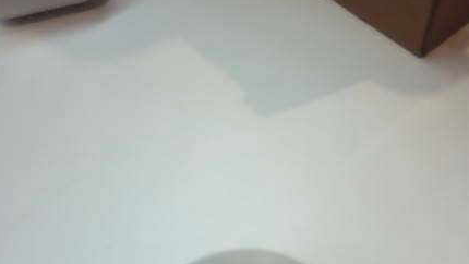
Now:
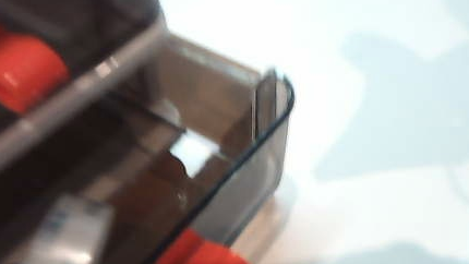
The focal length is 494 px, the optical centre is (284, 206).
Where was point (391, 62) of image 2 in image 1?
out of view
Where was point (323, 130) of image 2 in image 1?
out of view
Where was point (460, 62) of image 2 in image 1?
out of view
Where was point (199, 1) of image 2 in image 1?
out of view
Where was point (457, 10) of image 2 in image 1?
out of view
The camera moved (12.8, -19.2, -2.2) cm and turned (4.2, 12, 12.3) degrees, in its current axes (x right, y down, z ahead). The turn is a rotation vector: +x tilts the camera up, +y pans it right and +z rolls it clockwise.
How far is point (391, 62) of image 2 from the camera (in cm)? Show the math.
In image 1: out of view, so can't triangulate
Depth by eye ≈ 38.6 cm
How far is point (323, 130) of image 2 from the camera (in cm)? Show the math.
In image 1: out of view, so can't triangulate
Depth by eye ≈ 34.1 cm
